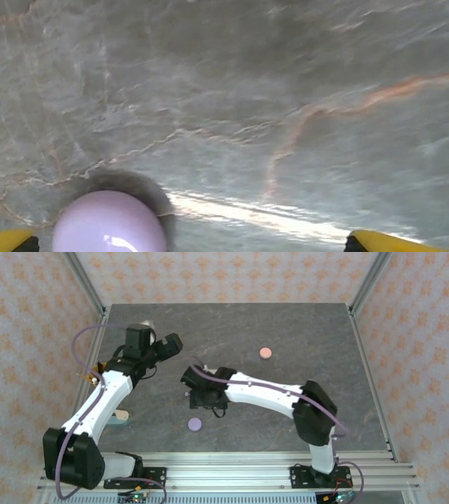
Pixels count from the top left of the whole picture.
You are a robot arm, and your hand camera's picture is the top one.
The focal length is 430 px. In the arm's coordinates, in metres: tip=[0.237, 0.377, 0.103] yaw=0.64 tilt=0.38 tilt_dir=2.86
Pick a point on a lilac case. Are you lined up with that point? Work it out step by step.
Lilac case: pixel (109, 248)
Spot straight below the gripper: (238, 145)
Gap right in the picture ≈ -0.050 m
Gap up in the picture ≈ -0.042 m
Picture right, in the arm's axes = (cos(yaw), sin(yaw)) = (cos(0.64), sin(0.64)) = (0.802, 0.597)
Picture up, in the arm's axes = (-sin(yaw), cos(yaw)) = (-0.597, 0.802)
Move = gap right × picture right + gap up × picture up = -0.050 × (0.802, 0.597) + (-0.042) × (-0.597, 0.802) = (-0.015, -0.064) m
Target = tip + move = (0.237, 0.377) + (-0.015, -0.064) = (0.222, 0.313) m
Distance to move = √((-0.015)² + (-0.064)²) = 0.066 m
Lined up (within 0.02 m)? 0.066 ≥ 0.02, so no
